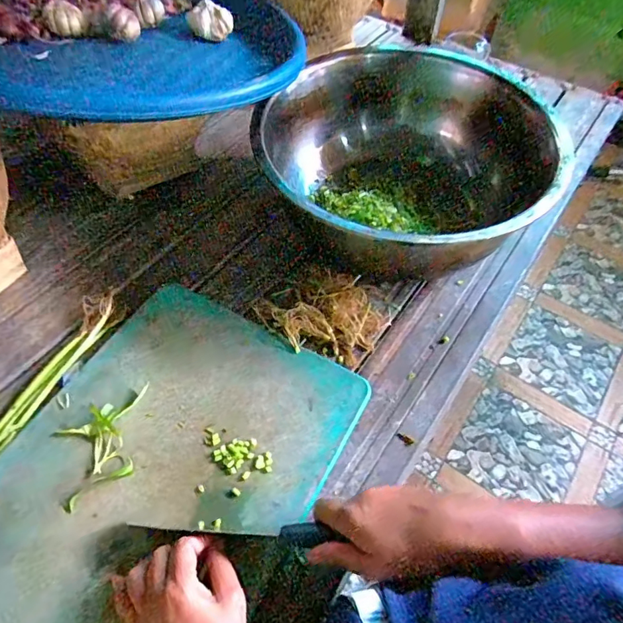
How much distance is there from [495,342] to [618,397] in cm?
45.5

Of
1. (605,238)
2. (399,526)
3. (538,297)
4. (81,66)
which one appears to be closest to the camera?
(399,526)

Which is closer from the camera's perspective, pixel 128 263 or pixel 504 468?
pixel 128 263

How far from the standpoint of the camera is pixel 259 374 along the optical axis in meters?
0.53

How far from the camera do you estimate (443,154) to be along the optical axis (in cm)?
67.1

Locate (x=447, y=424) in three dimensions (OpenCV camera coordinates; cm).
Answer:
(44.3, 36.7, 148.1)

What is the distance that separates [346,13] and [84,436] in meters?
0.71

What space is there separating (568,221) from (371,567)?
2024 mm

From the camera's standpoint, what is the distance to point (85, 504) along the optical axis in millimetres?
440

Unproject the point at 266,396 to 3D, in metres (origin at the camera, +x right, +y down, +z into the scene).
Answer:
(-0.051, 0.095, 0.510)

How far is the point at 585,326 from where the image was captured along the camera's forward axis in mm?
1749

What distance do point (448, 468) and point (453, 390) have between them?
990mm

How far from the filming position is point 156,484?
45.3cm

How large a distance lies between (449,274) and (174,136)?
0.42 m

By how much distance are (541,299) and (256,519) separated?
1.67m

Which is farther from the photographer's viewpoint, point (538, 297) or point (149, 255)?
point (538, 297)

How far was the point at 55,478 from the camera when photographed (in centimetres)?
45.0

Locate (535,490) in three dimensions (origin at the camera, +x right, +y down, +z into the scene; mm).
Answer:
(684, 548, 1394)

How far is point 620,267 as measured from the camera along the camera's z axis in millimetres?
1909

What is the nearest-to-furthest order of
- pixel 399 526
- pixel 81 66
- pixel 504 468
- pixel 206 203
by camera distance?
pixel 399 526 → pixel 81 66 → pixel 206 203 → pixel 504 468

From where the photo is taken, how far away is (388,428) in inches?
19.51

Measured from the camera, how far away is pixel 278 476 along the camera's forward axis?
0.46m
